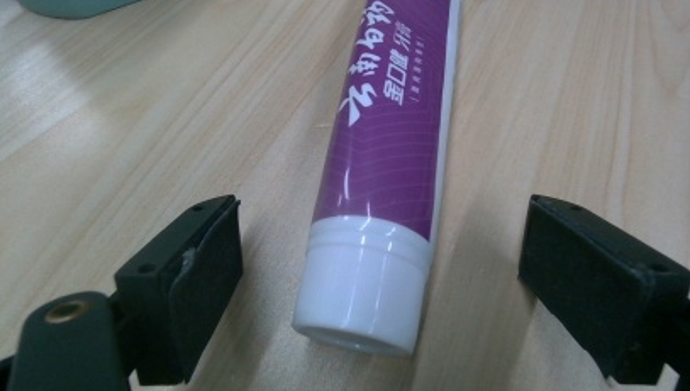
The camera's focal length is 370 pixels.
How far back from the lens is the spot at pixel (316, 374)?
Answer:
Roughly 91mm
Tell me how far into the scene the spot at pixel (550, 92) sits, measured from the camera.
Answer:
Roughly 135mm
Next: the toothpaste tube @ (385, 134) or the spot at pixel (77, 83), which is closer to the camera?
Answer:
The toothpaste tube @ (385, 134)
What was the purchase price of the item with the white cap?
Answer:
The photo cannot show its price.
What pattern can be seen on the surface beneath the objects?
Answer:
The surface displays a pale wood-grain pattern.
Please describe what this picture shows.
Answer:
A purple toothpaste tube with a white cap lies on a light wooden surface between two black gripper fingers, with part of a teal object visible at the upper left.
